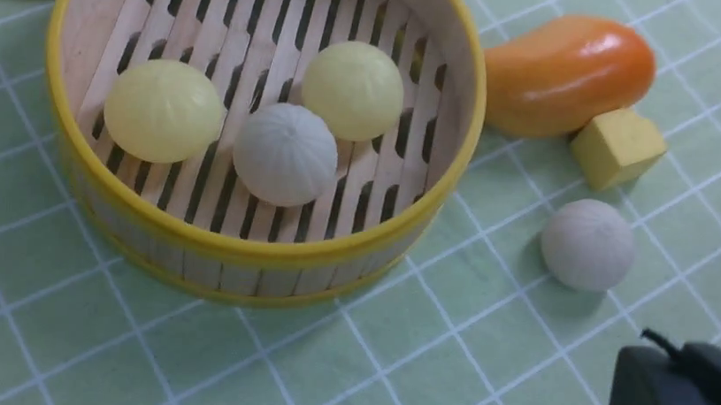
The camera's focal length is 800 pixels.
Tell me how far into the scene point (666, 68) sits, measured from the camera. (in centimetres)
Roughly 56.0cm from the viewpoint.
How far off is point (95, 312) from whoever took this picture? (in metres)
Roughly 0.391m from the viewpoint.
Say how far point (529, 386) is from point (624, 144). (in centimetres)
Somewhere around 15.5cm.
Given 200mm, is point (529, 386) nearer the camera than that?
No
